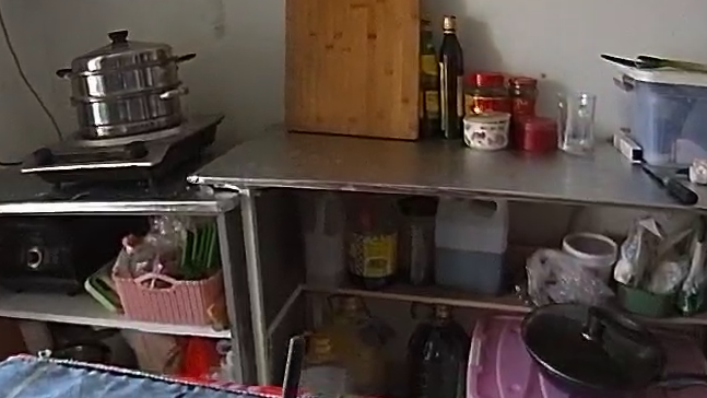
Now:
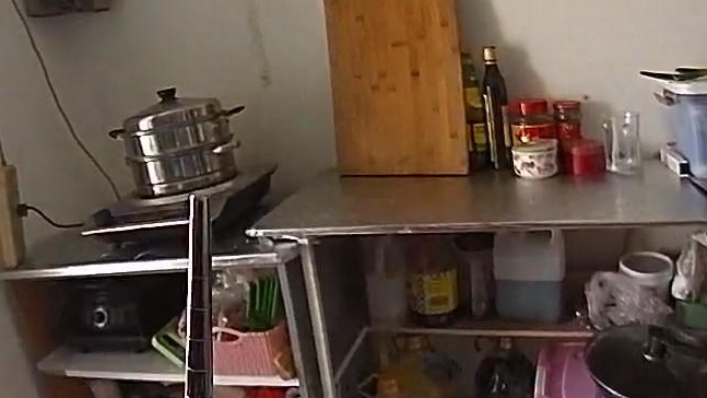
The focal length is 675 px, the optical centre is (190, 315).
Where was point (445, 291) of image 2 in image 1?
[384, 254]
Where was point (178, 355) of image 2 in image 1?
[111, 301]
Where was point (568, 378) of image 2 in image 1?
[504, 351]
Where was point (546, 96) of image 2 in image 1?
[503, 71]
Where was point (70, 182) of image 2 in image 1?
[13, 119]
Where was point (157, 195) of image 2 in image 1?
[100, 136]
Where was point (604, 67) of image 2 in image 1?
[566, 47]
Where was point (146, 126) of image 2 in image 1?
[95, 66]
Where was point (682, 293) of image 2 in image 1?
[624, 277]
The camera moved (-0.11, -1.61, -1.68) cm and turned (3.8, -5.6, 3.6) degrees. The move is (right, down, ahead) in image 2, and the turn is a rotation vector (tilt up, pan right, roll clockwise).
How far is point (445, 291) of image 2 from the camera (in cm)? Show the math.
Same point in image 1: (384, 254)
Lens distortion: too large to triangulate
Estimated depth ≈ 141.2 cm
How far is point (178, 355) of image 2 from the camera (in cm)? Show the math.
Same point in image 1: (111, 301)
Lens distortion: small
With the camera's turn undone = (111, 301) rotated by (-3.8, 5.6, -3.6) degrees = (178, 349)
Shift in y = 349 - 355 = -6 px, too small to triangulate
Estimated depth ≈ 144.4 cm
